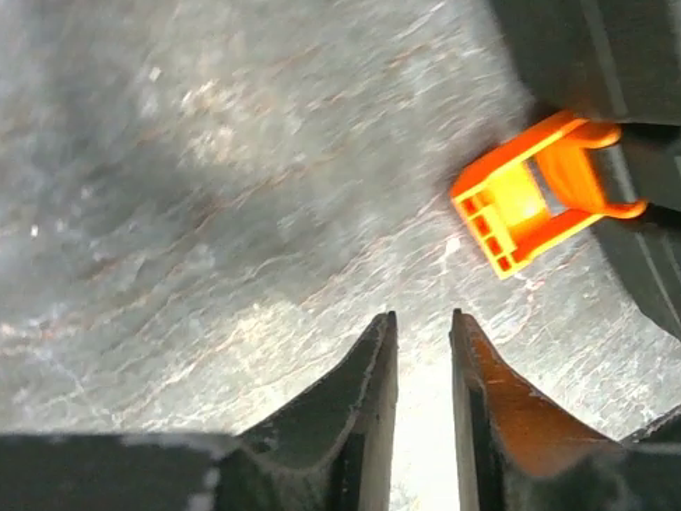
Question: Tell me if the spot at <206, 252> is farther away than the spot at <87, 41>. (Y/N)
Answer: Y

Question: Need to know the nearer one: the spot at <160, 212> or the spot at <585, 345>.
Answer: the spot at <160, 212>

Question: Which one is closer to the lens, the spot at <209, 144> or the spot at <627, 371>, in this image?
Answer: the spot at <209, 144>

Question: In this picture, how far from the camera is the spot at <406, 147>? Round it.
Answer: 6 inches

